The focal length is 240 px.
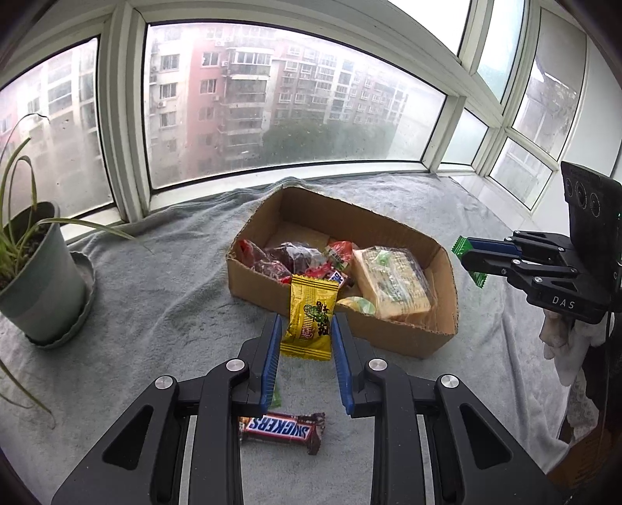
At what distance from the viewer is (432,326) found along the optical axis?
9.89 inches

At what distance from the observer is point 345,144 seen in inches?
20.20

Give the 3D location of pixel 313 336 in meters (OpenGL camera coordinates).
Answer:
(0.004, -0.038, -0.113)

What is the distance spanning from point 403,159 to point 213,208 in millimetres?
612

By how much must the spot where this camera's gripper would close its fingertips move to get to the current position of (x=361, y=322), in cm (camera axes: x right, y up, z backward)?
(5.2, -2.5, -8.4)

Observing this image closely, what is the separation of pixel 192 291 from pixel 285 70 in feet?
1.23

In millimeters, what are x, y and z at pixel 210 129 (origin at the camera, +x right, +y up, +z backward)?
(-155, 210, -326)

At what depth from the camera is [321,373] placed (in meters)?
0.22

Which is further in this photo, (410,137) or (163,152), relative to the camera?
(410,137)

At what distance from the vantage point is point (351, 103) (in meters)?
0.43

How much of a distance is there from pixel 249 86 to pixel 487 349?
554 mm

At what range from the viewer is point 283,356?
8.75 inches

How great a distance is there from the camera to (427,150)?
2.314ft

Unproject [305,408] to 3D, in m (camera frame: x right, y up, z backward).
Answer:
(0.000, -0.138, -0.189)

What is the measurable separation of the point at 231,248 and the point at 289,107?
12.11 inches

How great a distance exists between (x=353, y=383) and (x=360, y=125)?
56.7cm

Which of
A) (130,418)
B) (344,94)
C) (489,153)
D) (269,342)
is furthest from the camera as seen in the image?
(489,153)

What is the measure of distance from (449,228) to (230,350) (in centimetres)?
51.1

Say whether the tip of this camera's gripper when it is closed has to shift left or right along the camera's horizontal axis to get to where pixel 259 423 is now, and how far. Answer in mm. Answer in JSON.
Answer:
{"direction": "left", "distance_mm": 38}

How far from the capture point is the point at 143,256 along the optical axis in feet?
0.88

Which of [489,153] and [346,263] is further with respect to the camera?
[489,153]

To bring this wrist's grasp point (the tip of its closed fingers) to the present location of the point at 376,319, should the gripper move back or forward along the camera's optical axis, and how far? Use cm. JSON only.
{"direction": "forward", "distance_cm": 7.4}

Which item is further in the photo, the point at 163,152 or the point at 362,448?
the point at 163,152

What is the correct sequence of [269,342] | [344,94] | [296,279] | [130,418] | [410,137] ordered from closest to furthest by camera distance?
[130,418], [269,342], [296,279], [344,94], [410,137]

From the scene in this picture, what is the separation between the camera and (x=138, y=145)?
0.793 ft

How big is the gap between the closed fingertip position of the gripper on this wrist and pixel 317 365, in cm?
11.8

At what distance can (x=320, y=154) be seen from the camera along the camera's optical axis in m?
0.50
